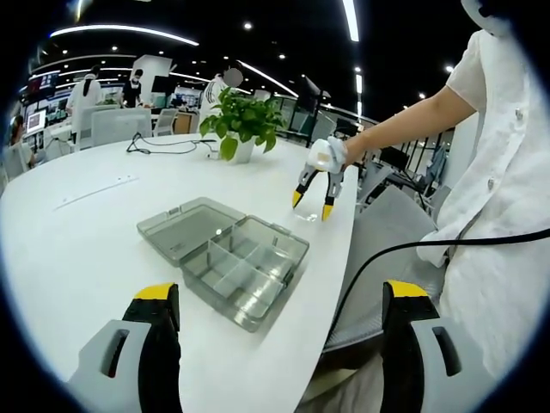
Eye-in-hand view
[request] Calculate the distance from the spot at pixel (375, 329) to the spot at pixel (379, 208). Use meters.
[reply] 0.364 meters
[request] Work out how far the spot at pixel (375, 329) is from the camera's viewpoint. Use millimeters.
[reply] 139 millimeters
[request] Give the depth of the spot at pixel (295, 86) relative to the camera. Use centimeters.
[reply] 467.7 centimeters
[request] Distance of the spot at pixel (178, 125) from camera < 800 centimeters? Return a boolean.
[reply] true
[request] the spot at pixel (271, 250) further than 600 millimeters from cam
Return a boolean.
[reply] false
